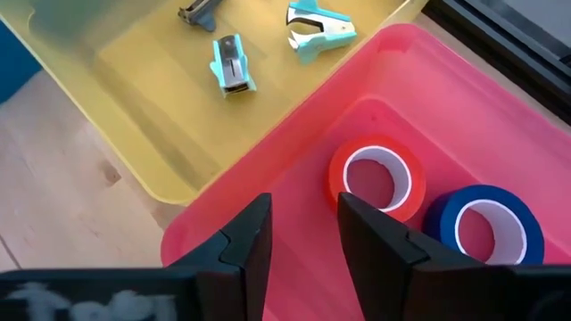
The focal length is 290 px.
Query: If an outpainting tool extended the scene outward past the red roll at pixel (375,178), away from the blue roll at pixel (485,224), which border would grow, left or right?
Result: left
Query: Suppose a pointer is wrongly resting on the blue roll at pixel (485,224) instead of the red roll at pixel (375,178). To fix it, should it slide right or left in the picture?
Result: left
